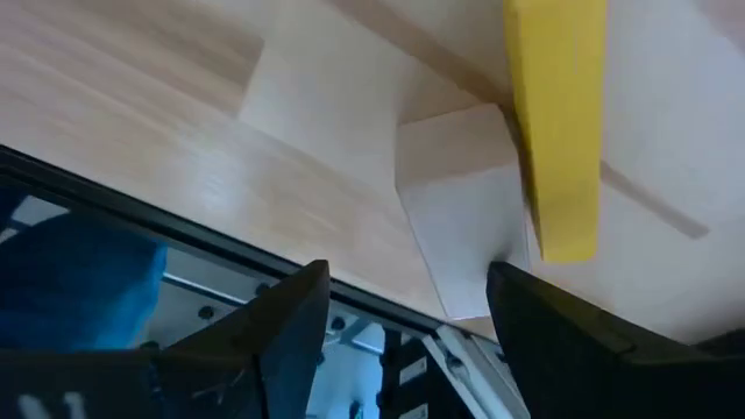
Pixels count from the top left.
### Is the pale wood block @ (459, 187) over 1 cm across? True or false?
true

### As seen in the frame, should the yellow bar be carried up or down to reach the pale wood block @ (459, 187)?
down

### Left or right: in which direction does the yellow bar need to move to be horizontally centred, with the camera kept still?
left

